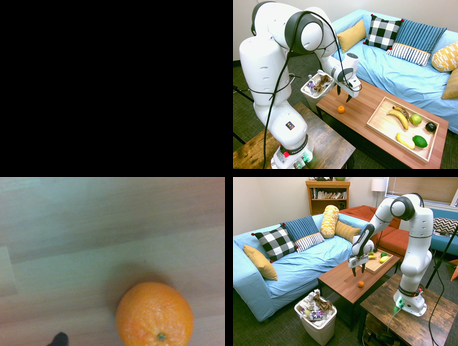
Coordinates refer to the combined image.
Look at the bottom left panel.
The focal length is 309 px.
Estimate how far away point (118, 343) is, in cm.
24.3
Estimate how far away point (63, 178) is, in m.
0.225
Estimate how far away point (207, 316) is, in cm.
23.5
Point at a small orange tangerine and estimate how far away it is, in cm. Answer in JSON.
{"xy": [154, 318], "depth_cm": 20.0}
